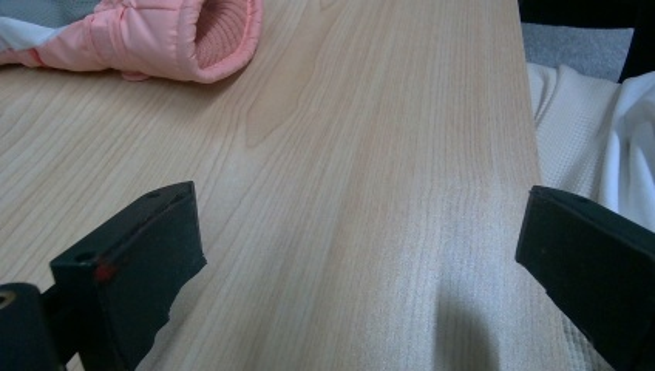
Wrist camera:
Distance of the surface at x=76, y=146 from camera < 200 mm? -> yep
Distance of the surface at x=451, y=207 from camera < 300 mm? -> yep
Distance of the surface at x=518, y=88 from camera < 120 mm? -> nope
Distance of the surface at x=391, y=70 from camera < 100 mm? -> nope
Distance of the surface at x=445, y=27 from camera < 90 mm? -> nope
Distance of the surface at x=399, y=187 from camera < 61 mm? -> nope
